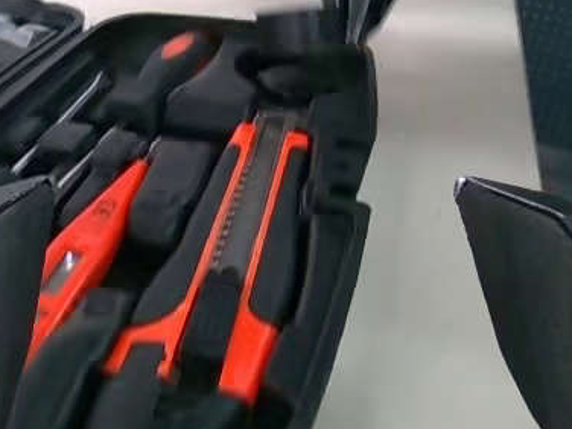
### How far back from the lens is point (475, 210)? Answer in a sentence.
In camera coordinates, point (475, 210) has a depth of 10.2 centimetres.

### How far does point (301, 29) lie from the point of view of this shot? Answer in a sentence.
The z-distance from the camera to point (301, 29) is 27.6 centimetres.

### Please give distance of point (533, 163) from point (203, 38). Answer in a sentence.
The Euclidean distance from point (533, 163) to point (203, 38) measures 15.6 centimetres.

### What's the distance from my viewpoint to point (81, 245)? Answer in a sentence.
The picture puts point (81, 245) at a depth of 16.8 centimetres.

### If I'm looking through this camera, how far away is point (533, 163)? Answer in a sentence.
The z-distance from the camera to point (533, 163) is 25.7 centimetres.

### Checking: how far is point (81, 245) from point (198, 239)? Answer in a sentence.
The actual distance between point (81, 245) and point (198, 239) is close to 3.4 centimetres.

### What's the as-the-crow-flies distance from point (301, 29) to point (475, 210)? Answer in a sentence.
Measured in 3D, the distance from point (301, 29) to point (475, 210) is 19.4 centimetres.

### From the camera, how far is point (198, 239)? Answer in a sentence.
Point (198, 239) sits 17.4 centimetres from the camera.

